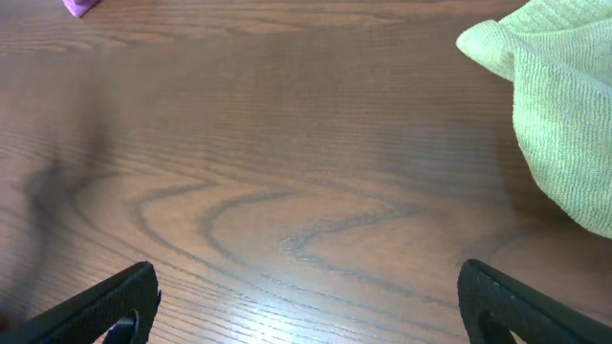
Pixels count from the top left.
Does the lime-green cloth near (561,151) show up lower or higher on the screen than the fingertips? higher
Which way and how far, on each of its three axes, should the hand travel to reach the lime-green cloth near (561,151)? 6.0 in right; 0.2 in up; 4.0 in forward
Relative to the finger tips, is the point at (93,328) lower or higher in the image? lower
